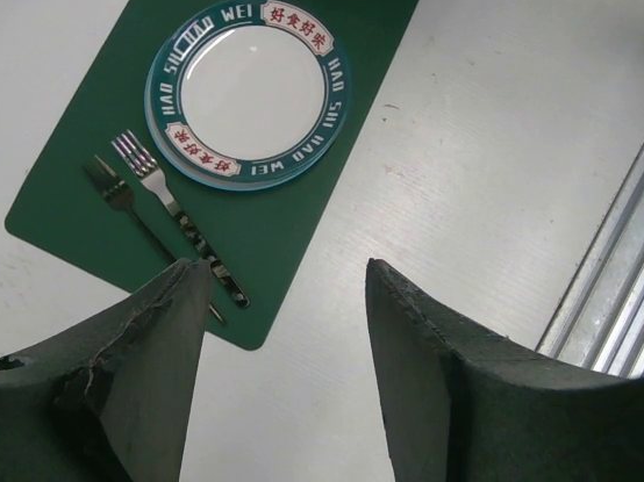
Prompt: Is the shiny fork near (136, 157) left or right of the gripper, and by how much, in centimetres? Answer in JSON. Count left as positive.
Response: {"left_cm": 15.1}

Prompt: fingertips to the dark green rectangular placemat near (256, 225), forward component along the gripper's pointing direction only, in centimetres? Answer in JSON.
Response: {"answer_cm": 24.5}

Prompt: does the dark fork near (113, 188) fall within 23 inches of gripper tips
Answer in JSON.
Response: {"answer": true}

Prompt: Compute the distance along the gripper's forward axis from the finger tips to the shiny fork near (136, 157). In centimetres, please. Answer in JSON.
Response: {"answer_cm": 31.2}

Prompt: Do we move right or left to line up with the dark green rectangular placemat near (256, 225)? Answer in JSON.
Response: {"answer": "left"}

